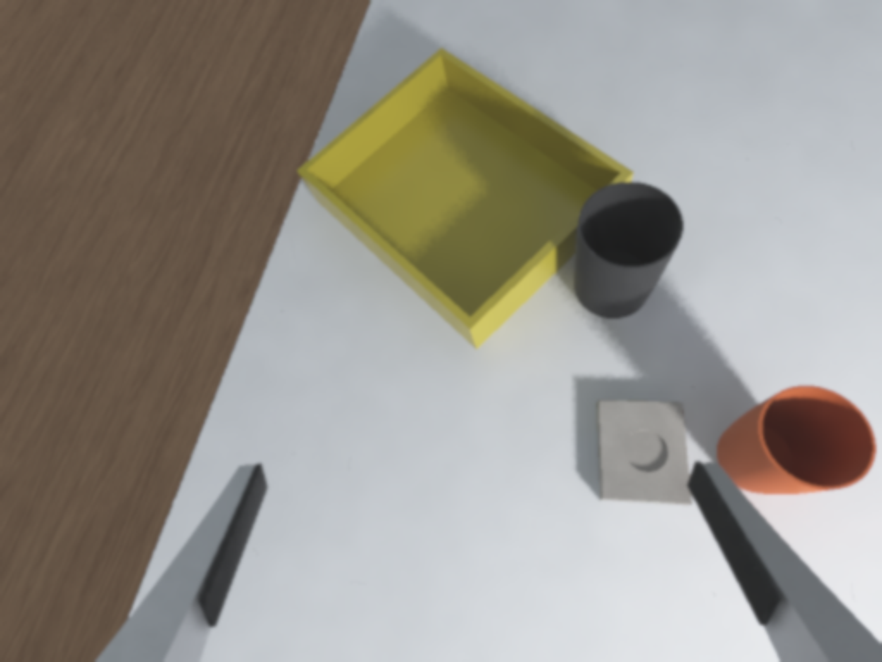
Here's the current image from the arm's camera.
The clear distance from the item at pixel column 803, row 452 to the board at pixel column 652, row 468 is 1.9 centimetres.
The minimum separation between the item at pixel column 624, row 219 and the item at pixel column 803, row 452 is 9.1 centimetres.
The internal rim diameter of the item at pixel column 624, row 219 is 5.7 centimetres.
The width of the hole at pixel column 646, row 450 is 2.6 centimetres.
